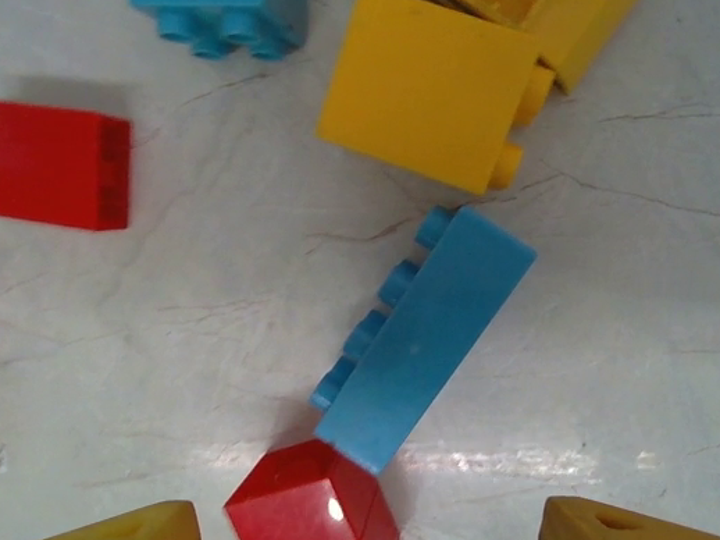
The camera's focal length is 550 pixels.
[request] In a mirror-image copy of the picture, is the yellow lego @ (431,88) farther right than the small red plastic lego brick @ (54,164)?
[reply] no
[request] If I tell someone standing where the camera is to look right of the small red plastic lego brick @ (54,164) to find the yellow lego @ (431,88), is that correct advice?
[reply] yes
